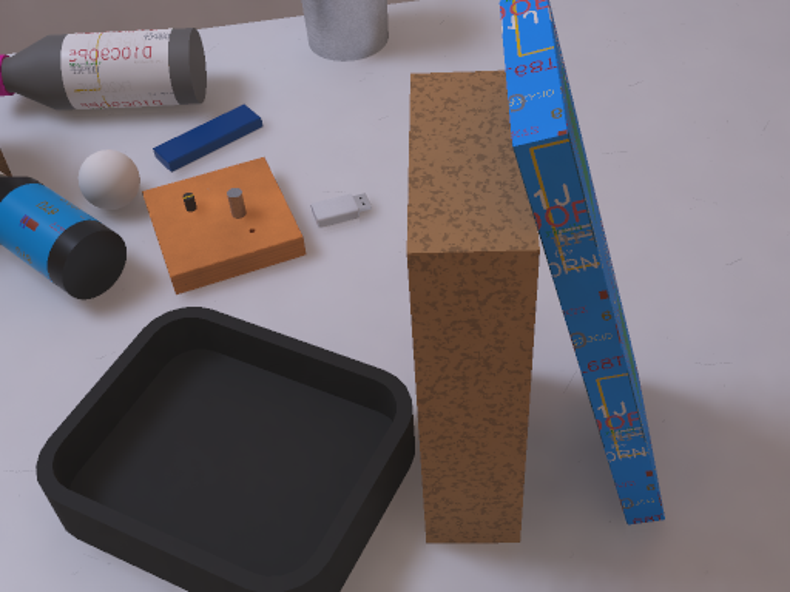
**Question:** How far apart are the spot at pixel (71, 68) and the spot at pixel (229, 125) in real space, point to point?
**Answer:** approximately 4.7 inches

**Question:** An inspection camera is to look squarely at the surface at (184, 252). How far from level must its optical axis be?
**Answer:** approximately 90°

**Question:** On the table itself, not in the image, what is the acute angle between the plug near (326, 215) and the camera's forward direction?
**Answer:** approximately 75°

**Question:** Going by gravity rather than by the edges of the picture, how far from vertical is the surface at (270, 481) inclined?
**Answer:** approximately 90°

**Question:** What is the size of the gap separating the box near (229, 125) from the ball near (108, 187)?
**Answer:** approximately 1.0 inches

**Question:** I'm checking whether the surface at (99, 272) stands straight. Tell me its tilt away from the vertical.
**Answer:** approximately 0°

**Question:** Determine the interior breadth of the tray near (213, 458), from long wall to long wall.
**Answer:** approximately 4.7 inches

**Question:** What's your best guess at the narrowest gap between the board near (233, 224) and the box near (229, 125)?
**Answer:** approximately 1.2 inches

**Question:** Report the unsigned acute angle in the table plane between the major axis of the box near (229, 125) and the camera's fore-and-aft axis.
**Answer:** approximately 55°

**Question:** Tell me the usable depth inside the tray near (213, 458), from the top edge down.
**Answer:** approximately 1.1 inches

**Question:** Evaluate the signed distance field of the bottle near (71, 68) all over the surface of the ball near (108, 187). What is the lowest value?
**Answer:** approximately 2.8 inches

